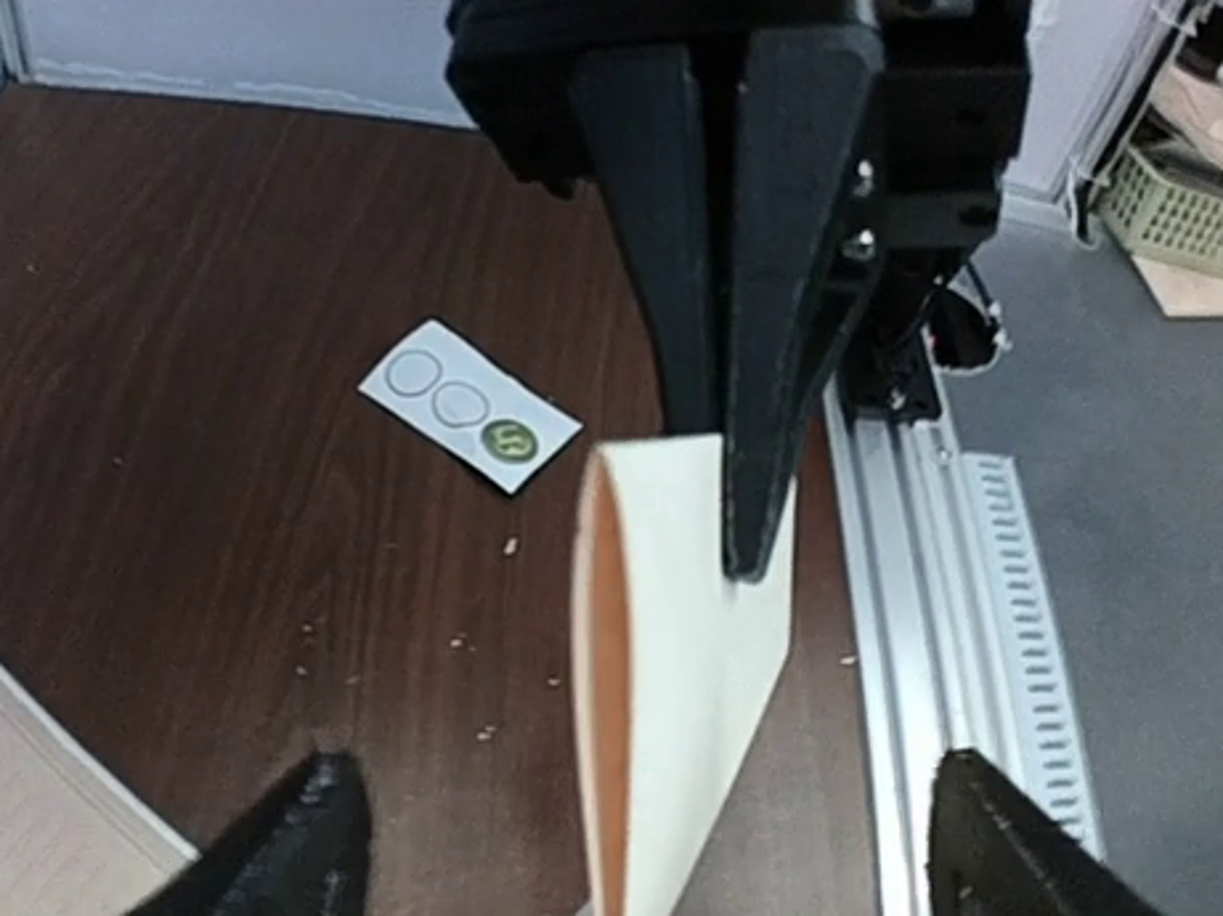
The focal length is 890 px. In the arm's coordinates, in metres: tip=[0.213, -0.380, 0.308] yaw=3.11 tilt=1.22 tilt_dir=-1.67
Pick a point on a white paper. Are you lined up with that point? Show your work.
White paper: at (436, 383)
Where the gripper would land if lowered vertically: (649, 802)
Offset right in the image ≈ -0.075 m
Offset up in the image ≈ 0.309 m
Image right, in the arm's axes = (cos(yaw), sin(yaw)) = (cos(3.11), sin(3.11)) = (-1.000, 0.032)
Image up, in the arm's axes = (-sin(yaw), cos(yaw)) = (-0.032, -1.000)
Move = offset right · image right + offset up · image up = -0.075 · (-1.000, 0.032) + 0.309 · (-0.032, -1.000) = (0.065, -0.311) m
Target = tip + move = (0.213, -0.380) + (0.065, -0.311) = (0.278, -0.691) m
Distance to move = √(0.065² + (-0.311)²) = 0.318 m
Lined up (within 0.02 m)? 0.318 ≥ 0.02, so no
